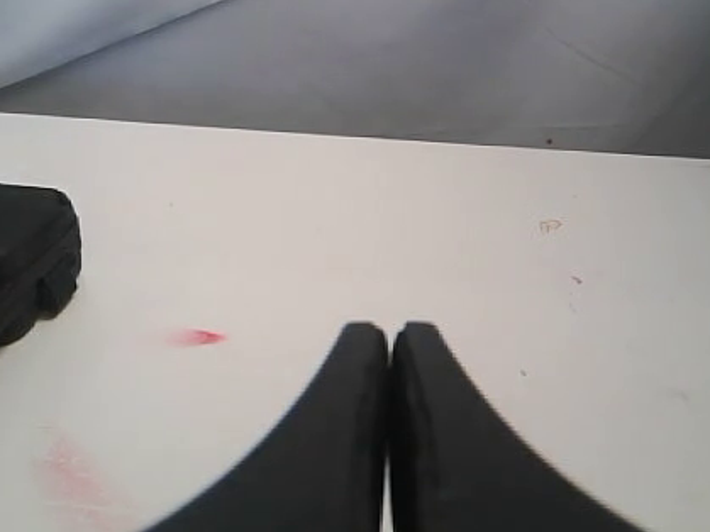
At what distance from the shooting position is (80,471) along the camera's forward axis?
394mm

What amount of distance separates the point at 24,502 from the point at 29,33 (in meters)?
0.741

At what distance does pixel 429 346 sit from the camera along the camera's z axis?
0.109m

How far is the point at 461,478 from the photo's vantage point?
7.7 cm

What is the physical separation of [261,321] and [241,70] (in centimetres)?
56.6

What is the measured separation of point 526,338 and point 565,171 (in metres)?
0.233

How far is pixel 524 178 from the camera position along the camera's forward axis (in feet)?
2.147

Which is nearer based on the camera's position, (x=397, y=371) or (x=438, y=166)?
(x=397, y=371)

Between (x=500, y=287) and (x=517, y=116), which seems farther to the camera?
(x=517, y=116)

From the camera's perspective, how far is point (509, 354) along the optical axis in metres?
0.466

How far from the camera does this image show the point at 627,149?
1.012 meters

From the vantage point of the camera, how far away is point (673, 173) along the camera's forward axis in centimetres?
66.6

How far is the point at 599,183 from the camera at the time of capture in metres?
0.650

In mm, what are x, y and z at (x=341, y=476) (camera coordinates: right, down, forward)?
(-1, 19, 77)

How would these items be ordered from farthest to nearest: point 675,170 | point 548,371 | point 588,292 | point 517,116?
point 517,116 > point 675,170 > point 588,292 > point 548,371

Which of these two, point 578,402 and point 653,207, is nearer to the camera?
point 578,402

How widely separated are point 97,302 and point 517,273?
25.9 centimetres

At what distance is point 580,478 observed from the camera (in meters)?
0.390

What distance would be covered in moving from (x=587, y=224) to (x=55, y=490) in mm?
386

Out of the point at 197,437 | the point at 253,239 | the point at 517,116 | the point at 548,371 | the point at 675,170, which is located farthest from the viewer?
the point at 517,116

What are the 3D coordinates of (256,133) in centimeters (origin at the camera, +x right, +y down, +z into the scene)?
(-8.6, -11.7, 72.7)

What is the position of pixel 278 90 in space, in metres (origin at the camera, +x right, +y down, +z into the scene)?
(-0.092, -0.212, 0.997)

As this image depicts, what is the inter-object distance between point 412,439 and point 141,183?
0.582 m
